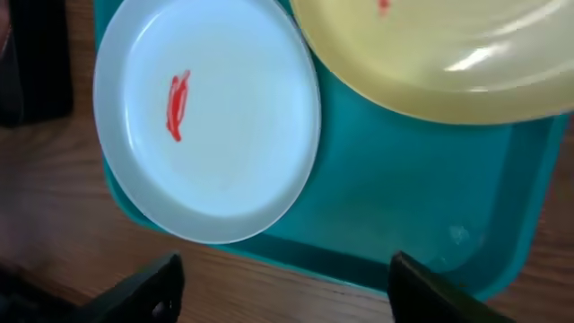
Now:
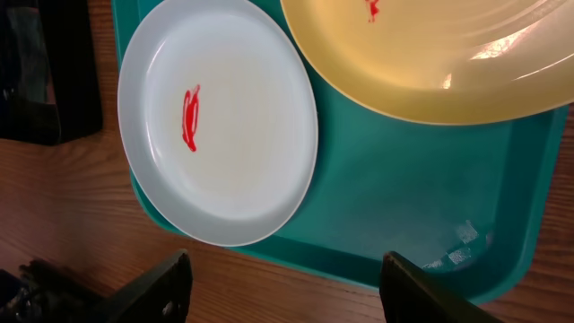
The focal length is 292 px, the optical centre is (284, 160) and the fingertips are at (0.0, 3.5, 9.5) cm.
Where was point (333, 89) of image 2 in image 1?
[335, 81]
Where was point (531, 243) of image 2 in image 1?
[525, 245]
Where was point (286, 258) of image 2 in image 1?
[274, 257]
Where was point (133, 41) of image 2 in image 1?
[114, 19]
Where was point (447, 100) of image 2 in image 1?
[449, 98]
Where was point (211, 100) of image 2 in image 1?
[201, 87]
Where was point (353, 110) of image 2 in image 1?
[355, 103]
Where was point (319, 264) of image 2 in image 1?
[309, 263]
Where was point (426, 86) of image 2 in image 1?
[428, 83]
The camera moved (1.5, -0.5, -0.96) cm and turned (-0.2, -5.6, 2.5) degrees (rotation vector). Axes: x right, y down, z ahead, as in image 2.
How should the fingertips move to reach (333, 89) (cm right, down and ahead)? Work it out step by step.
Same point in image 1: (335, 81)
Lens distortion: small
Without the rotation = (335, 81) rotated by (0.2, 5.6, -2.5) degrees = (361, 75)
Shift in x = 361 - 333 = 28 px
Pixels from centre = 361 - 284 = 77 px
Depth = (focal length · move right - pixels from centre · move ahead) / shift = (292 · 1.5 - 77 · (-0.96)) / 28 = (438 - (-73.92)) / 28 = 511.92 / 28 = 18.3 cm
Right of the camera = (x - centre x) · depth / focal length = (333 - 284) · 18.3 / 292 = 3.1 cm
Down from the camera = (y - centre y) · depth / focal length = (89 - 160) · 18.3 / 292 = -4.4 cm
From the fingertips = (right, down, depth) - fingertips = (3.1, -4.4, 18.3) - (0.0, 3.5, 9.5) = (3.1, -7.9, 8.8) cm
Between the fingers? no
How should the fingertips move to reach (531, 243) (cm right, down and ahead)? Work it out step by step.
Same point in image 1: (525, 245)
Lens distortion: small
Without the rotation = (525, 245) rotated by (0.2, 5.6, -2.5) degrees = (581, 240)
Shift in x = 581 - 531 = 50 px
Pixels from centre = 581 - 284 = 297 px
Depth = (focal length · move right - pixels from centre · move ahead) / shift = (292 · 1.5 - 297 · (-0.96)) / 50 = (438 - (-285.12)) / 50 = 723.12 / 50 = 14.5 cm
Right of the camera ≈ 12.4 cm
Down from the camera ≈ 4.2 cm
From the fingertips = (right, down, depth) - fingertips = (12.4, 4.2, 14.5) - (0.0, 3.5, 9.5) = (12.4, 0.7, 5.0) cm
Between the fingers? no
